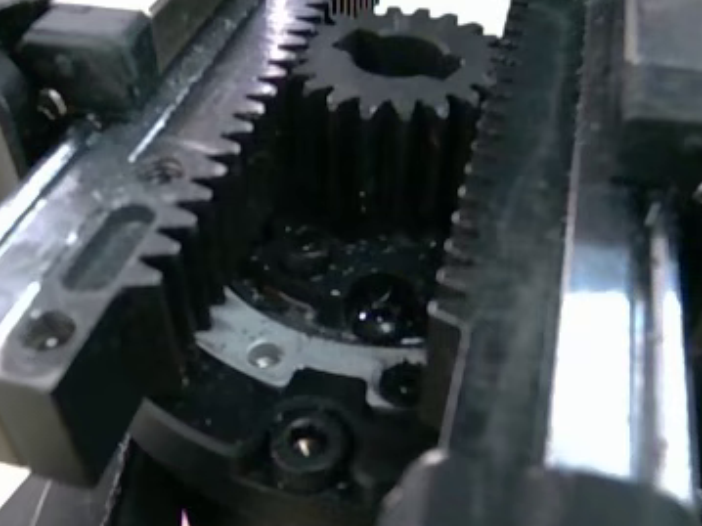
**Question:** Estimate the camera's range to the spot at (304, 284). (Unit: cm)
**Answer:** 6.6 centimetres.

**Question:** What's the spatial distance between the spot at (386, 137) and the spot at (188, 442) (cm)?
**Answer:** 3.0 centimetres.

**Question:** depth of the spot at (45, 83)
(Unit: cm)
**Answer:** 5.8 centimetres.

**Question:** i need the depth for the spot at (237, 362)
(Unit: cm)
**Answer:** 6.0 centimetres.

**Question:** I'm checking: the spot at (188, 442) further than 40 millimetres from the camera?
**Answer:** Yes.

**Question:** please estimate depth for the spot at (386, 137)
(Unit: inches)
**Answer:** 2.6 inches.

